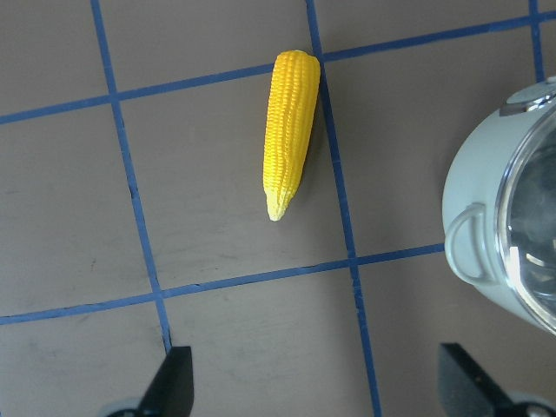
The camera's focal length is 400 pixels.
Which is safer from a crop that removes the top part of the photo, the lid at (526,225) or the corn?
[a] the lid [b] the corn
-> a
To put the lid at the image centre by sliding the object itself, should it move left or right?
[a] left [b] right
-> a
A sideways reach starts at the corn and ends at the lid. Which image direction is that, left or right?
[a] left [b] right
-> b
With y measured downward from the top of the image, whose center has the higher y number, the corn or the lid?
[a] the lid [b] the corn
-> a
